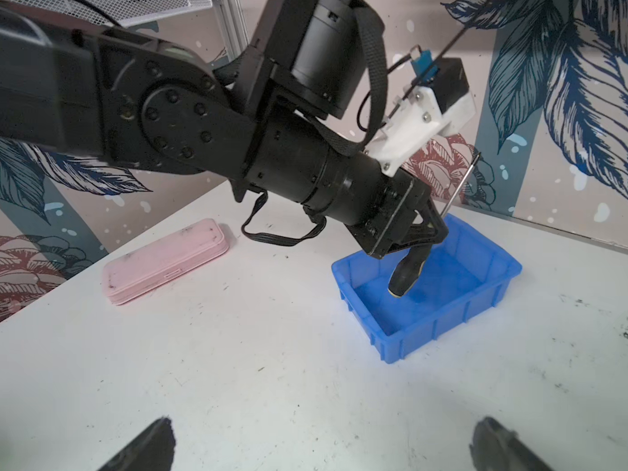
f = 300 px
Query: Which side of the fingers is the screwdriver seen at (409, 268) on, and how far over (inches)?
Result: 3.4 to the right
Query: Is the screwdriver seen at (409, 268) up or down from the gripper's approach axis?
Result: down
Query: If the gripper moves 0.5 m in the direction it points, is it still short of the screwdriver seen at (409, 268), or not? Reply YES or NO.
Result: NO
